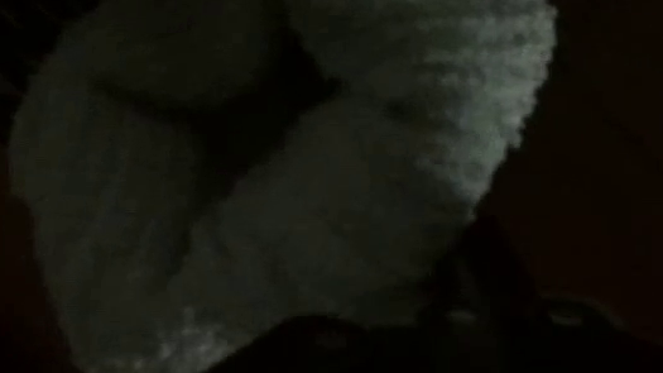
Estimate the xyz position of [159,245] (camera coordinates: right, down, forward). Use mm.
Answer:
(-30, 10, 162)

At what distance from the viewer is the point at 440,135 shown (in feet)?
0.484

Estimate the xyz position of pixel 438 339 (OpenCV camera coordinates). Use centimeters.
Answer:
(1.4, 2.0, 12.5)

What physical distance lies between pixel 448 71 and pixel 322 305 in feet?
0.141

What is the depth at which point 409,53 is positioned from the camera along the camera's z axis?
0.478ft

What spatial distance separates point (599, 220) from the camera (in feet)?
0.949

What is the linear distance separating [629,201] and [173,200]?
170 mm

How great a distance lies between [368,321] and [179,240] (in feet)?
0.120

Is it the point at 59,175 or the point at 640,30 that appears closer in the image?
the point at 59,175

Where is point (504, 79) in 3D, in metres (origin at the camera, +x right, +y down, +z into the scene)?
(0.028, -0.017, 0.150)

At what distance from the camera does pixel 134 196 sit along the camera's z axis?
0.163 meters

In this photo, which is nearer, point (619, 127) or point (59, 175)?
point (59, 175)

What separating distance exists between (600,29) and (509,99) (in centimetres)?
13.8

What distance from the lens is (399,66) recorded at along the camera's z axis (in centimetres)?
14.7

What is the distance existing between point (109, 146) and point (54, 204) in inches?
0.56

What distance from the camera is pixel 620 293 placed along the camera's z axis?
294mm

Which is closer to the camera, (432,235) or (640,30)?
(432,235)

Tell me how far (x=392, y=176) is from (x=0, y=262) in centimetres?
22.4

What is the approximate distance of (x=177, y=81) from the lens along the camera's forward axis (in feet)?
0.535

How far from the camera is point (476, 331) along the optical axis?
0.413ft

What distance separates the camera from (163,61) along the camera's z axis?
163 millimetres
